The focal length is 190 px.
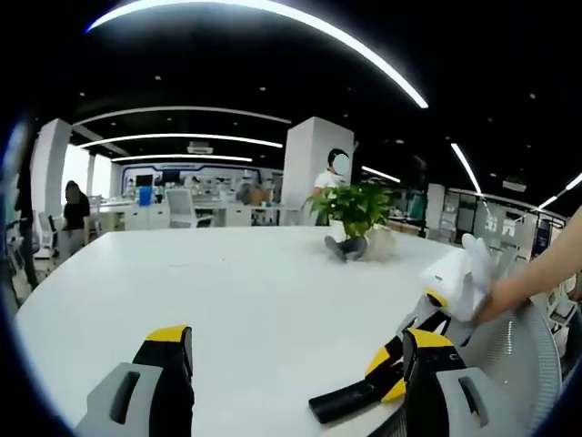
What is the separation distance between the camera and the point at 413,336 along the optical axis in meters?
0.09

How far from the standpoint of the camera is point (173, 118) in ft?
9.26

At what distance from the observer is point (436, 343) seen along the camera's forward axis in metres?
0.07

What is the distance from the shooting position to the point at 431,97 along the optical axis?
1.77 metres

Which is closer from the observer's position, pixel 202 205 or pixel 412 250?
pixel 412 250

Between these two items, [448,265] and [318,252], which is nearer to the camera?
[448,265]

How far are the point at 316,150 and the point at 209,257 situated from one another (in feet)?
9.85

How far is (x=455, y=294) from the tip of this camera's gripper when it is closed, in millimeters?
144

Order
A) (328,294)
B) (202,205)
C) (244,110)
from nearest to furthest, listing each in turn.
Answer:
(328,294) < (202,205) < (244,110)

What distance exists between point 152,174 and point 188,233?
4.92 m

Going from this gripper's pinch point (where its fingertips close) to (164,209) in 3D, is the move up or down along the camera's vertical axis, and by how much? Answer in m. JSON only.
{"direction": "up", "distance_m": 0.364}

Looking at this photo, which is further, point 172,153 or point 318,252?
point 172,153

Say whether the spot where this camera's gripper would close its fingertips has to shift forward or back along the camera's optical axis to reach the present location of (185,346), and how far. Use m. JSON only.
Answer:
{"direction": "back", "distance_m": 0.048}

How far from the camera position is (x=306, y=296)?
1.396 ft

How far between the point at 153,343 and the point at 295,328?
10.79 inches

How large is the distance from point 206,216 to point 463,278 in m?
2.57

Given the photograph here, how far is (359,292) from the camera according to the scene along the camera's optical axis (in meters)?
0.46

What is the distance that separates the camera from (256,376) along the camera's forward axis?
194 millimetres

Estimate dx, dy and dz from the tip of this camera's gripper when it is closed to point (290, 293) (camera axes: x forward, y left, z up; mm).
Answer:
(305, 23, -87)

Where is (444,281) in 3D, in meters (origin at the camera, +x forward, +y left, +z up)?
(0.139, -0.133, -0.044)

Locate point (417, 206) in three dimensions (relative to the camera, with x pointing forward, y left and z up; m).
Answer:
(1.598, -1.116, 0.266)

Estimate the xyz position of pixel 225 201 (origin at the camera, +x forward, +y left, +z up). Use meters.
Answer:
(2.958, 1.239, 0.527)

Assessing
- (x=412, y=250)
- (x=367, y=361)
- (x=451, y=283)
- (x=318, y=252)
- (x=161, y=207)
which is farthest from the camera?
(x=161, y=207)

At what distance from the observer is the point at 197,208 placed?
7.674 feet

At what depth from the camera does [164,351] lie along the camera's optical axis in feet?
0.20

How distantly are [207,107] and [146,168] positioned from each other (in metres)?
3.08

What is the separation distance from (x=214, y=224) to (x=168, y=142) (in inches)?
155.60
